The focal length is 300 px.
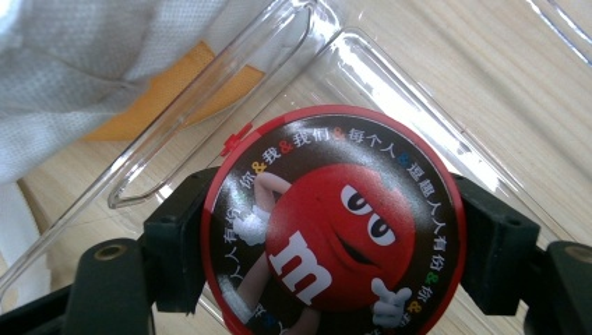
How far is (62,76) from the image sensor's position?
4.7 cm

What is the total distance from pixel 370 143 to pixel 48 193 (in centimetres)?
16.3

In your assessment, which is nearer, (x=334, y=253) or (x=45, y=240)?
(x=334, y=253)

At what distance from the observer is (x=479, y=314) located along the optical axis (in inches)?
6.05

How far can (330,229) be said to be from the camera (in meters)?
0.066

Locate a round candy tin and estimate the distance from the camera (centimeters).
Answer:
(333, 218), 6.6 centimeters

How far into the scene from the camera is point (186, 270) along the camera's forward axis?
6.6 centimetres

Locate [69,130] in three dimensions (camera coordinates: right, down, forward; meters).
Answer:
(-0.053, -0.009, 0.070)

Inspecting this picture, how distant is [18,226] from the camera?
0.144 m

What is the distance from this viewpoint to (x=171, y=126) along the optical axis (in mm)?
134

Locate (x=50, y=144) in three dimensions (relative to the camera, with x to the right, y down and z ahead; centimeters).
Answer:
(-5.8, -0.5, 7.2)

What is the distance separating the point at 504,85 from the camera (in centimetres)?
15.5

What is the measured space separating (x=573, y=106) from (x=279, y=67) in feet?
0.501

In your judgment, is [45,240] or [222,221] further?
[45,240]

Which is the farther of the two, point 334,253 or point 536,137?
point 536,137

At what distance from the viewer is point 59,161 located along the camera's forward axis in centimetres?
15.0

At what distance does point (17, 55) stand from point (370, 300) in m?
0.076
